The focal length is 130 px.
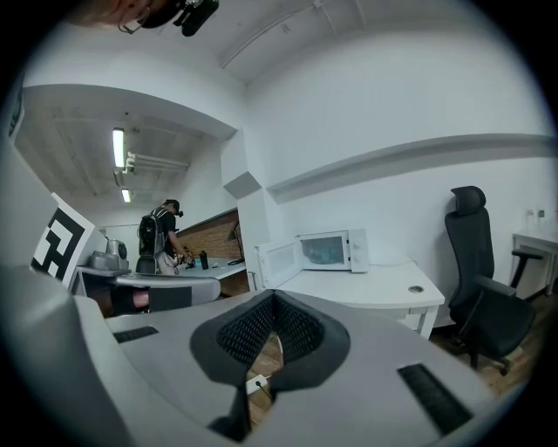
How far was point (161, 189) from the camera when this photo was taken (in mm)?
3470

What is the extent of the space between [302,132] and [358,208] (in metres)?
0.745

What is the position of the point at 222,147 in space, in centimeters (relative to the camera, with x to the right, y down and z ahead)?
(-62.0, -84.8, 127.4)

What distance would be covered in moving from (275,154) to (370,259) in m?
1.159

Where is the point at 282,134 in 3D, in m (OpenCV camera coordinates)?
(0.036, -0.783, 1.032)

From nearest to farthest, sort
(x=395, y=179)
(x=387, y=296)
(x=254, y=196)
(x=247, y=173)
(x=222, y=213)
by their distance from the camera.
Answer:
1. (x=387, y=296)
2. (x=395, y=179)
3. (x=247, y=173)
4. (x=254, y=196)
5. (x=222, y=213)

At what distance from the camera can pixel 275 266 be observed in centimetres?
68.5

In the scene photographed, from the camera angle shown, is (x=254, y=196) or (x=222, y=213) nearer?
(x=254, y=196)

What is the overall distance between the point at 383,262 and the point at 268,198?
1079 millimetres

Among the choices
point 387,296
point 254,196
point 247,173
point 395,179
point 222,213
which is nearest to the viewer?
point 387,296

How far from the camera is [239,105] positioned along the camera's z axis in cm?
117.3

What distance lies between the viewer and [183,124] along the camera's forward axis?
88.3cm

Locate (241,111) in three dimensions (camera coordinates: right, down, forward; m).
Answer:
(-0.423, -1.260, 1.182)

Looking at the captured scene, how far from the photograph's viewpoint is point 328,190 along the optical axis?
1012 millimetres

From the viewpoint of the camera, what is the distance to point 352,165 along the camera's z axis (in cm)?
88.5

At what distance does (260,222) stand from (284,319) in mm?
1130

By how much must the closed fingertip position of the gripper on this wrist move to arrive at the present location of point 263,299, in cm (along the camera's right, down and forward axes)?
(-0.5, 0.5, -1.4)

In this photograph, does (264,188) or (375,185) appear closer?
(375,185)

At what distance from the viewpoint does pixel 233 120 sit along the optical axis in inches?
42.99

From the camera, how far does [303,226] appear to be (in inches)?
45.29

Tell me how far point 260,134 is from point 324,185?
0.824m

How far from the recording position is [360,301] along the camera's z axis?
0.400 metres

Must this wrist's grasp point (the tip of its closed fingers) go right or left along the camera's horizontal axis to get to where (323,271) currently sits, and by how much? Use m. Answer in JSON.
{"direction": "right", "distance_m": 0.285}

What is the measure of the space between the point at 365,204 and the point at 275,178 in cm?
74.9

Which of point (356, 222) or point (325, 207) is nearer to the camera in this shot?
point (356, 222)

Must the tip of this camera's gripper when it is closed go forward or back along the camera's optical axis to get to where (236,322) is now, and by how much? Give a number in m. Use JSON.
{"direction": "back", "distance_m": 0.043}

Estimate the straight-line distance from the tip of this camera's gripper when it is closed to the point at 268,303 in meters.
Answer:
0.016
